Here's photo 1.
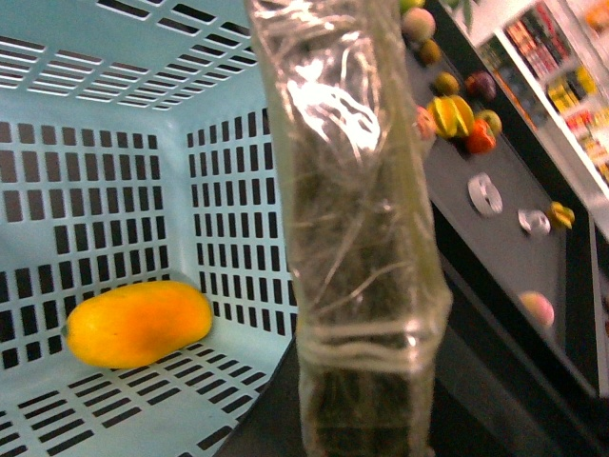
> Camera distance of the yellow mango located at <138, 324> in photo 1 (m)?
roughly 0.281 m
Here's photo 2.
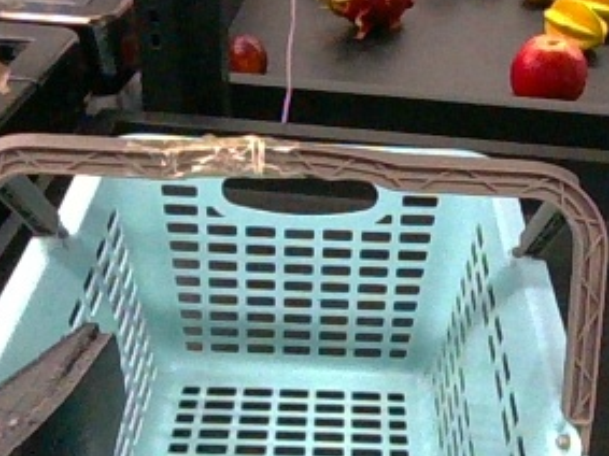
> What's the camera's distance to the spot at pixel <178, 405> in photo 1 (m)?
roughly 0.248 m
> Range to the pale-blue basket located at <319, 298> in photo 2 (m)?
roughly 0.658 m
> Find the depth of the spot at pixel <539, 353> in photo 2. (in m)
roughly 0.432 m
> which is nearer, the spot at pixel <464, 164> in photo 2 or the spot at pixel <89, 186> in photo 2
the spot at pixel <464, 164> in photo 2
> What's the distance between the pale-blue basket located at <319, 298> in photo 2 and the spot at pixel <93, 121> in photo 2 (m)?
roughly 0.360 m
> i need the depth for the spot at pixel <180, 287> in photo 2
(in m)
roughly 0.653 m
